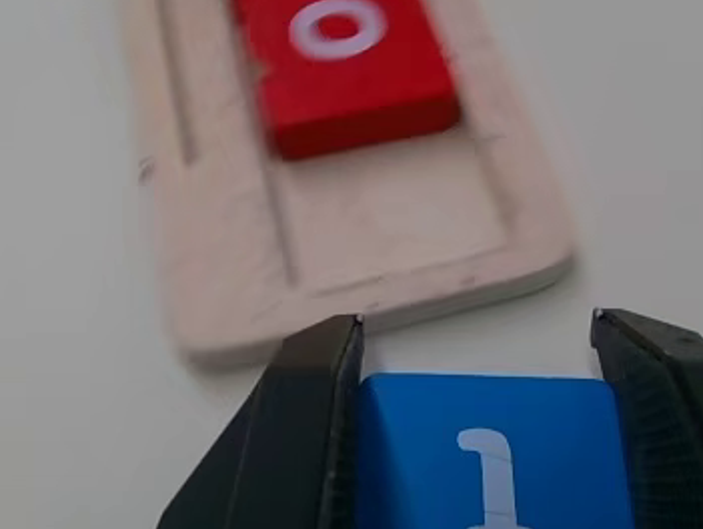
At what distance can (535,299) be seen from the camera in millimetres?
119

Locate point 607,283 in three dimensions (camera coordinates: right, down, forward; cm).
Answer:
(4.0, 0.3, 12.0)

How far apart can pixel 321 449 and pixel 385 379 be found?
25 mm

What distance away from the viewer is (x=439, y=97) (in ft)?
0.407

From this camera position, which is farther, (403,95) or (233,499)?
(403,95)

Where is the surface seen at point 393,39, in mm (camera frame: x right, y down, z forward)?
(7, -37, 128)

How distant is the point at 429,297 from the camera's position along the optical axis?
0.374 ft

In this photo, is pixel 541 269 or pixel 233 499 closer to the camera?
pixel 233 499

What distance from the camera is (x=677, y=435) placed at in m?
0.072

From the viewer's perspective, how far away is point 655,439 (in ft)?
0.257

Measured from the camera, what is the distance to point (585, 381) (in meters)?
0.094

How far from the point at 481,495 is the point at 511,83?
7.2 cm

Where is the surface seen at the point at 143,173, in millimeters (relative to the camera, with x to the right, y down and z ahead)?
(-31, -14, 123)

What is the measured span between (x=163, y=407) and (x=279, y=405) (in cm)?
4.1

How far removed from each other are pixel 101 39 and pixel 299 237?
5.5 centimetres

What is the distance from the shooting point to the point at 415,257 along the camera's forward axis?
11.9 cm

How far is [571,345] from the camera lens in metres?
0.115

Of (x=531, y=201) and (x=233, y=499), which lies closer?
(x=233, y=499)

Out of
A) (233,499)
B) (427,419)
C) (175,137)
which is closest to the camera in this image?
(233,499)

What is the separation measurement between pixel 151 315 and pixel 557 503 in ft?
0.211

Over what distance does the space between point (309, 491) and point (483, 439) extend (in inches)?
1.21

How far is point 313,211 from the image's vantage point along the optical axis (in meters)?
0.123

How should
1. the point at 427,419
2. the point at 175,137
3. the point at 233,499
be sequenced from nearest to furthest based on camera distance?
the point at 233,499 → the point at 427,419 → the point at 175,137
